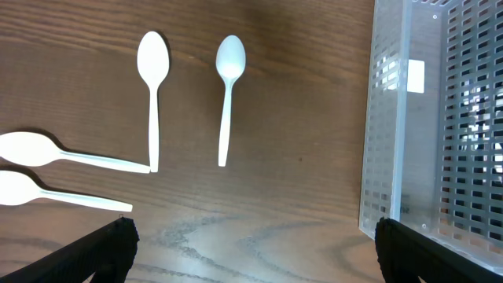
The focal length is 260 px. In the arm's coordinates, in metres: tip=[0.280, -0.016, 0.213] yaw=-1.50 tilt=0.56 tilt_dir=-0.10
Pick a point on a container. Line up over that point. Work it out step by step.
Container: at (432, 174)
Where the gripper would land: (233, 185)
Offset right in the image ≈ 0.269 m
Offset up in the image ≈ 0.015 m
Image right, in the arm's axes = (cos(yaw), sin(yaw)) = (cos(-1.50), sin(-1.50)) = (0.071, -0.997)
Image up, in the arm's axes = (-sin(yaw), cos(yaw)) = (0.997, 0.071)
Move = offset right × image right + offset up × image up = 0.269 × (0.071, -0.997) + 0.015 × (0.997, 0.071) = (0.034, -0.267) m
Goal = tip + move = (0.280, -0.016) + (0.034, -0.267) = (0.314, -0.283) m
Length of the move = √(0.034² + (-0.267)²) = 0.269 m
Already lined up (within 0.02 m)? 0.269 ≥ 0.02, so no
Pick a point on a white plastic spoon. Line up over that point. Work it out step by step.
White plastic spoon: at (28, 148)
Where the gripper would land: (233, 185)
Offset right in the image ≈ -0.239 m
Offset up in the image ≈ 0.040 m
Image right, in the arm's axes = (cos(yaw), sin(yaw)) = (cos(-1.50), sin(-1.50)) = (0.071, -0.997)
Image up, in the arm's axes = (-sin(yaw), cos(yaw)) = (0.997, 0.071)
Move = offset right × image right + offset up × image up = -0.239 × (0.071, -0.997) + 0.040 × (0.997, 0.071) = (0.023, 0.241) m
Goal = tip + move = (0.280, -0.016) + (0.023, 0.241) = (0.303, 0.225) m
Length of the move = √(0.023² + 0.241²) = 0.242 m
Already lined up (within 0.02 m)? 0.242 ≥ 0.02, so no
